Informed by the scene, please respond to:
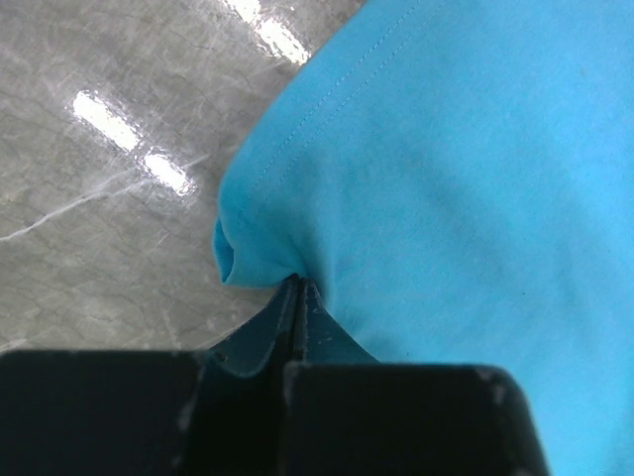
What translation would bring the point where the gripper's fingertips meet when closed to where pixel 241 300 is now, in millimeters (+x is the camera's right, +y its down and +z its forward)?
(-23, 6, 2)

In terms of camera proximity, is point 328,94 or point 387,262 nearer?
point 328,94

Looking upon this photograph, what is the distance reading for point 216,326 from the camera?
15.4 cm

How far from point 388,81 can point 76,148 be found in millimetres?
105

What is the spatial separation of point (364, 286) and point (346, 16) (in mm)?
95

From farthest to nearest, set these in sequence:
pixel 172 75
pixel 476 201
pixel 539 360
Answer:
pixel 539 360 → pixel 476 201 → pixel 172 75

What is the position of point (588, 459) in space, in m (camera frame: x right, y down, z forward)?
(0.147, 0.117, 0.206)

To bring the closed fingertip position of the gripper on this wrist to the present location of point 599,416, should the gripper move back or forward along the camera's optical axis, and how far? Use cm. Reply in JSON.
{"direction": "forward", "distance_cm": 4.8}

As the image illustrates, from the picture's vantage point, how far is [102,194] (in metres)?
0.130

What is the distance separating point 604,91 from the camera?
0.464 feet

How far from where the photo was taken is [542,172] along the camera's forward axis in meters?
0.149

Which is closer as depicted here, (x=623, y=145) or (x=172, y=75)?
(x=172, y=75)

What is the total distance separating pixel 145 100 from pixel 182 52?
0.063ft

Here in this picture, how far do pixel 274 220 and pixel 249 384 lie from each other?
10.0 cm

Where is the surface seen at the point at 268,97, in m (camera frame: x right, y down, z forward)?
(-0.015, -0.047, 0.128)

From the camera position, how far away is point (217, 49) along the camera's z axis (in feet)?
0.396

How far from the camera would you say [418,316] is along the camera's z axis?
162mm

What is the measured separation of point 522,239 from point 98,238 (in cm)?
16.2

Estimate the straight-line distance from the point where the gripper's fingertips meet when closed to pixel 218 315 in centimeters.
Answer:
3.4

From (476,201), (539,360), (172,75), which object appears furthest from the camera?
(539,360)

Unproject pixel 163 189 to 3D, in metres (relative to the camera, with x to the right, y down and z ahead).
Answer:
(-0.052, -0.017, 0.133)

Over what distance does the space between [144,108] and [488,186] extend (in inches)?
4.92

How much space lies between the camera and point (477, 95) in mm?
135

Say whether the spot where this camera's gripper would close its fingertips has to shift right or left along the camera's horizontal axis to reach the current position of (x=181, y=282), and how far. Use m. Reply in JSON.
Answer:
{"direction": "left", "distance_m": 0.044}

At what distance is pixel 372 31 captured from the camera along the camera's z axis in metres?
0.125

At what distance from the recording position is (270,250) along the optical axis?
14.3 centimetres

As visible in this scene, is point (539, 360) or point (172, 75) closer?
point (172, 75)
